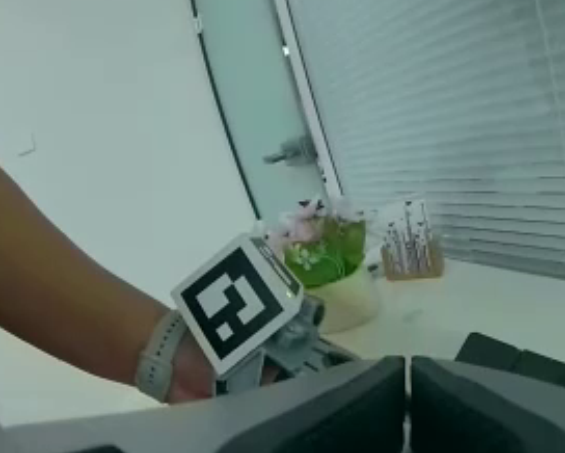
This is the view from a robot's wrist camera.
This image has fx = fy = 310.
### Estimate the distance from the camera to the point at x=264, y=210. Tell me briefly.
Depth: 1.54 metres.

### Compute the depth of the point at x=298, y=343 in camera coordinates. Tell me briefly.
0.22 metres, roughly.

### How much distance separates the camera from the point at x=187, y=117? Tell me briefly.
Looks like 1.56 metres.

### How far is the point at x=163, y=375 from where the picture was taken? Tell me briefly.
Close to 0.23 metres.

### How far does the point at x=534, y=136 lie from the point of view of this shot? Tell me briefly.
Approximately 0.30 metres.

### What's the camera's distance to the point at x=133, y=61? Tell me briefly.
1.44 metres or so.

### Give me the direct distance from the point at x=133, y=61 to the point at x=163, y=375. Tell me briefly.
Straight line: 1.62 metres.

